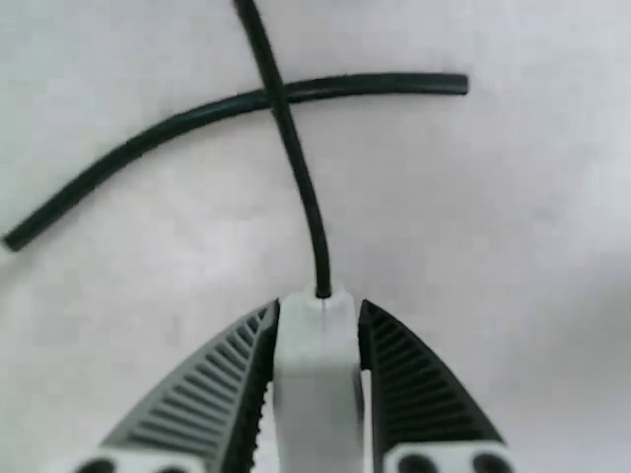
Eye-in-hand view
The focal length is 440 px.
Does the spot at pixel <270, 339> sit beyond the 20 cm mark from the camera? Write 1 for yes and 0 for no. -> 0
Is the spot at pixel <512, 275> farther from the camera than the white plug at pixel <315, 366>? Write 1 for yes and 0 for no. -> 1
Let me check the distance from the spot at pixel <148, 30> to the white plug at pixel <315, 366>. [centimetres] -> 8.9 cm
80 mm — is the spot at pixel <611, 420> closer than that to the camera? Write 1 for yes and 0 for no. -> 0
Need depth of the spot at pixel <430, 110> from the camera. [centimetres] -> 11.5 cm
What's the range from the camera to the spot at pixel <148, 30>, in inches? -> 4.2 in
